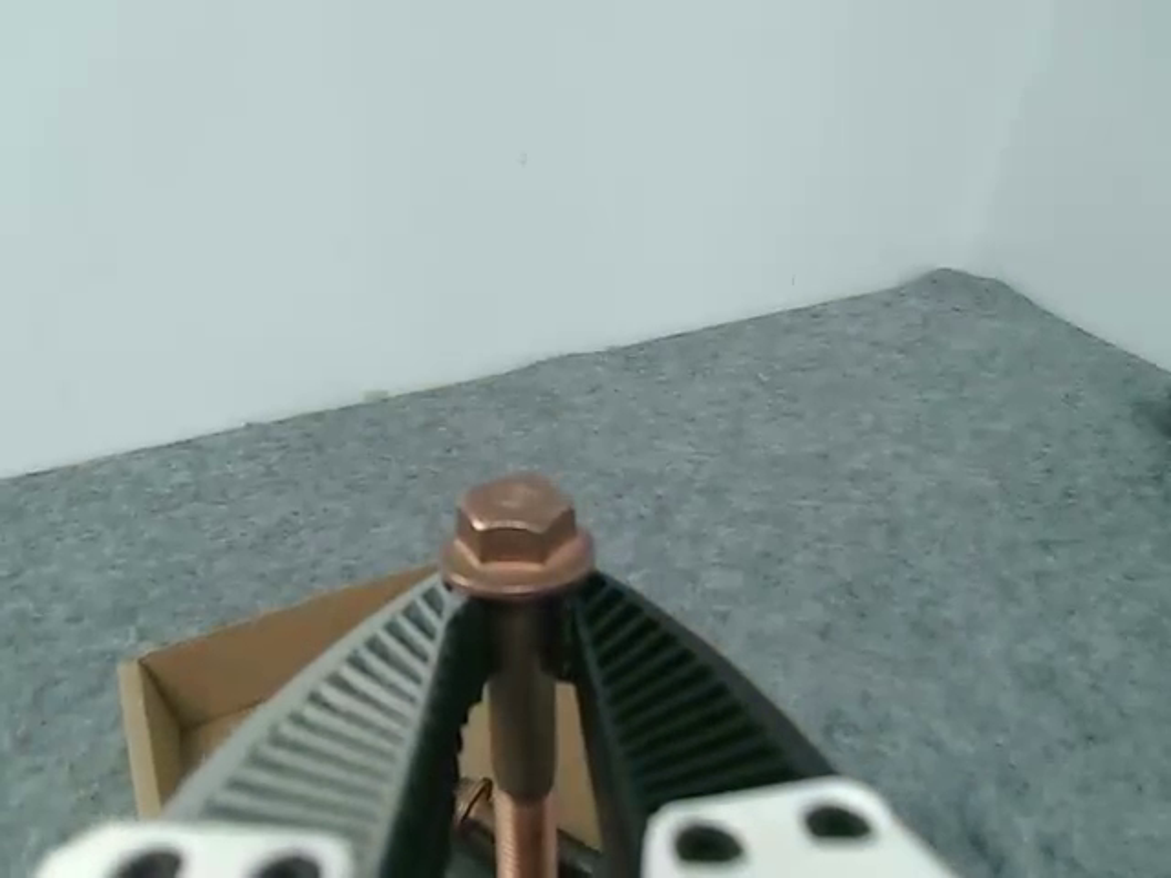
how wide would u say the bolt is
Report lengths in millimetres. My estimate is 18mm.
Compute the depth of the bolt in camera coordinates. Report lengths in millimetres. Approximately 102mm.
